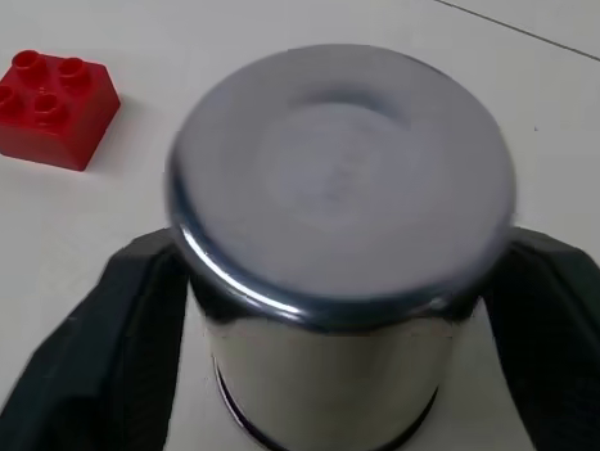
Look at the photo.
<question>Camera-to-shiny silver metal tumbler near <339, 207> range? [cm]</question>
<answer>Roughly 6.8 centimeters from the viewpoint.</answer>
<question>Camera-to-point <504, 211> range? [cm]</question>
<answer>Roughly 7.3 centimeters from the viewpoint.</answer>
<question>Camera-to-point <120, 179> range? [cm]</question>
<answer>Roughly 16.1 centimeters from the viewpoint.</answer>
